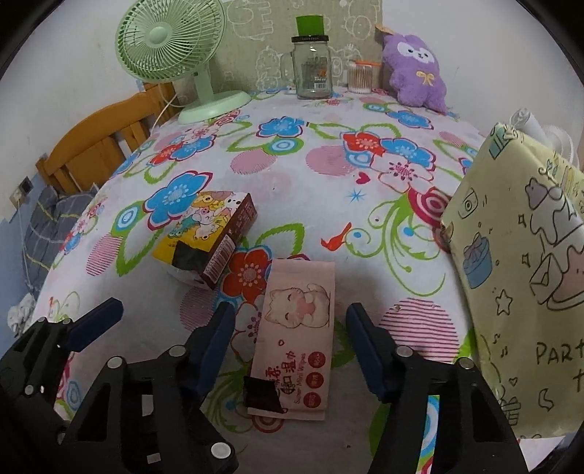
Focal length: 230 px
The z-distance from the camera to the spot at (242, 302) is 13.6 centimeters.
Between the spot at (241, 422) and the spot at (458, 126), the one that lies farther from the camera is the spot at (458, 126).
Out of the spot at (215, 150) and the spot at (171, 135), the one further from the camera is the spot at (171, 135).
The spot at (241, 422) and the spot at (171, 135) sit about 45.7 centimeters from each other.
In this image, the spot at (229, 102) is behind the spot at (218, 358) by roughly 29.2 centimeters.
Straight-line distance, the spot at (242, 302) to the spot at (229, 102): 42.3 centimeters.
